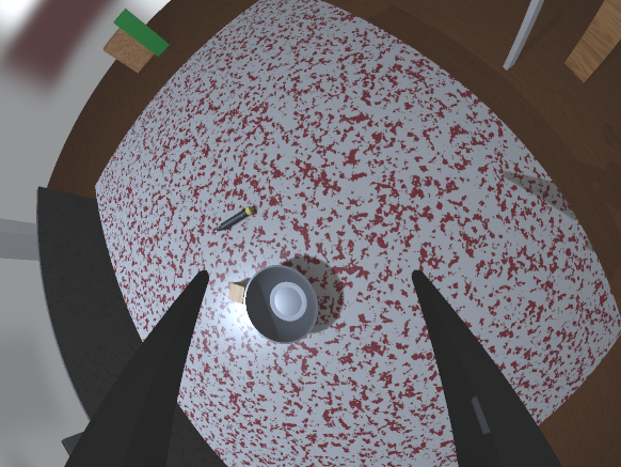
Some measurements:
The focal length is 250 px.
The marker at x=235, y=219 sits 43.5 centimeters from the camera.
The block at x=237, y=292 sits 40.4 centimeters from the camera.
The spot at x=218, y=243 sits 45.9 centimeters from the camera.
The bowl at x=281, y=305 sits 40.6 centimeters from the camera.
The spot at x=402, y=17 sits 113.6 centimeters from the camera.
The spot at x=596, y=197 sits 71.4 centimeters from the camera.
